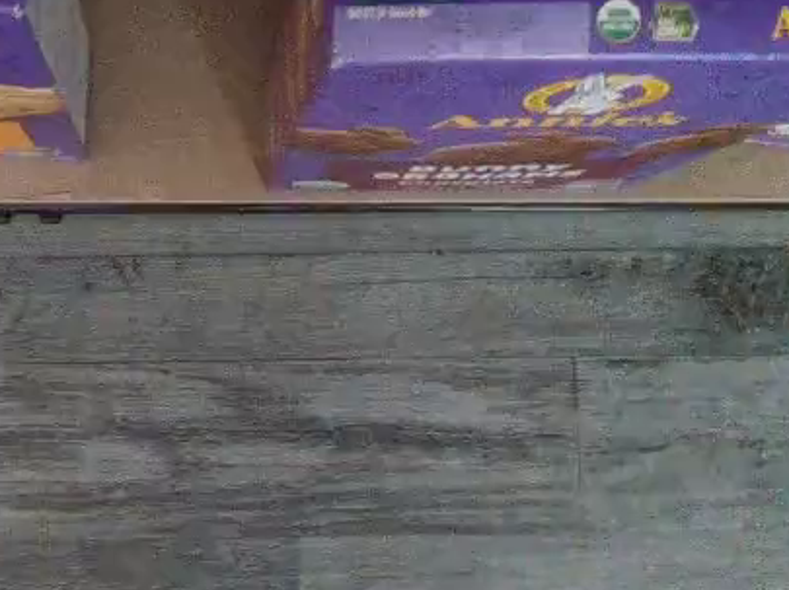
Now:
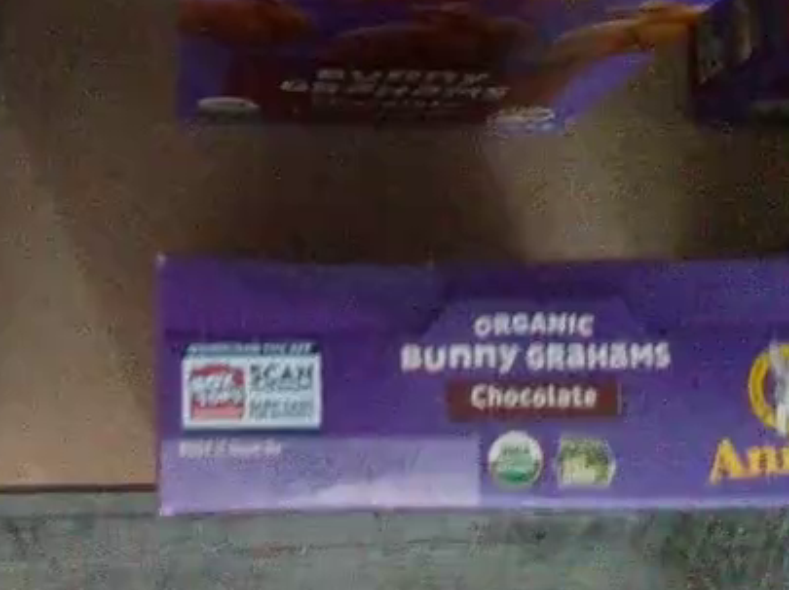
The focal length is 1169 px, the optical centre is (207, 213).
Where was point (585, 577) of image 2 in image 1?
[629, 309]
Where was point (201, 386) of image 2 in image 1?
out of view
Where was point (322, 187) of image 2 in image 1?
out of view
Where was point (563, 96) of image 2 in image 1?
out of view
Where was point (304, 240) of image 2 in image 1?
out of view
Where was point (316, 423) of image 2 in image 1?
out of view
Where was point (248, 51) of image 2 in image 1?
out of view
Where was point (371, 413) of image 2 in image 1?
out of view
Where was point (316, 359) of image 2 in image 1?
out of view
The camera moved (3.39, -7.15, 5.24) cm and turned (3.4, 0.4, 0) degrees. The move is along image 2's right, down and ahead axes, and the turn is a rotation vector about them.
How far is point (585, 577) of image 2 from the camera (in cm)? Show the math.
Match in image 1: (629, 309)
Lens distortion: small
Without the rotation = (629, 309) rotated by (-3.4, -0.4, 0) degrees = (623, 379)
Disparity in y = 379 − 577 = -198 px
Pixels from centre = 379 − 213 = 166 px
Depth = (focal length × move down − pixels from centre × move ahead) ÷ disparity = (1169 × (-7.15) − 166 × 5.24) ÷ (-198) = (-8358.35 − 869.84) ÷ (-198) = -9228.19 ÷ (-198) = 46.6 cm
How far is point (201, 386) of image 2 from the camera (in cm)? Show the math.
Match in image 1: out of view, so can't triangulate
Estimated depth ≈ 21.0 cm
